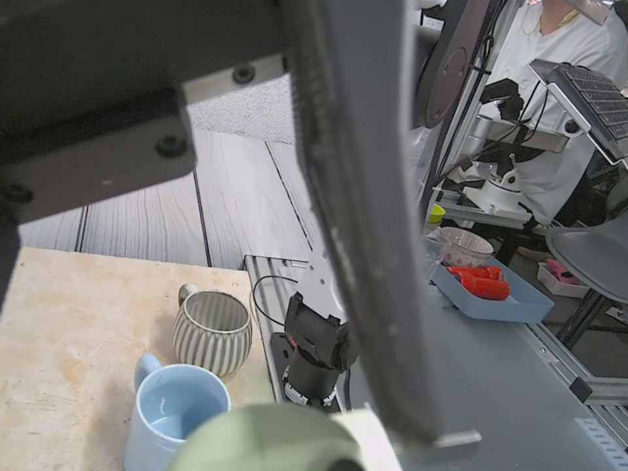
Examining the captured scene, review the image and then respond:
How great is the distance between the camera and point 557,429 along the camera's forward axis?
0.66m

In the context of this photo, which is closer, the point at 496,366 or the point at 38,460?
the point at 38,460

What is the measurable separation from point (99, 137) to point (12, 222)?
1.23 inches

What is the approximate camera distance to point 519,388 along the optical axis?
2.357 ft

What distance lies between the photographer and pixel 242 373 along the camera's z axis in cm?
55.6

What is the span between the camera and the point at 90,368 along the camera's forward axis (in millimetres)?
484

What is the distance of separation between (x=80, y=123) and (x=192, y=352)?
1.485 feet

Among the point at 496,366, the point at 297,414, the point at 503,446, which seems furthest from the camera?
the point at 496,366

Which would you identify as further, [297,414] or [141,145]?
[141,145]

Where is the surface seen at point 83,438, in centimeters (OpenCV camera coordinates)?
(-23.5, 19.4, 41.0)

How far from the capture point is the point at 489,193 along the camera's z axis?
4.534ft

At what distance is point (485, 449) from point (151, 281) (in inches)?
20.16

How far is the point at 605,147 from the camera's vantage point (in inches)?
25.59

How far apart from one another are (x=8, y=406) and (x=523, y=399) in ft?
2.26

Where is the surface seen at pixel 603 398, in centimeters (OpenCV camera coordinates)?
(44.9, 24.2, 74.7)

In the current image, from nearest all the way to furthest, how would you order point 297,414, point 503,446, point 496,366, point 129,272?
point 297,414 → point 503,446 → point 129,272 → point 496,366

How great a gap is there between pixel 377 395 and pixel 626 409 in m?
0.88

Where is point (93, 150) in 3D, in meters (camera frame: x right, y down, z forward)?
(-0.049, -0.017, 0.094)

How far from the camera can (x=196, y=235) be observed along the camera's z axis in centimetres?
78.9

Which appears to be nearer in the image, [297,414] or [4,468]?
[297,414]

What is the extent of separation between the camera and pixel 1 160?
88 mm

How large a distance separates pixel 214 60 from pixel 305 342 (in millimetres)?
435

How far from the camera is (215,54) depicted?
95mm
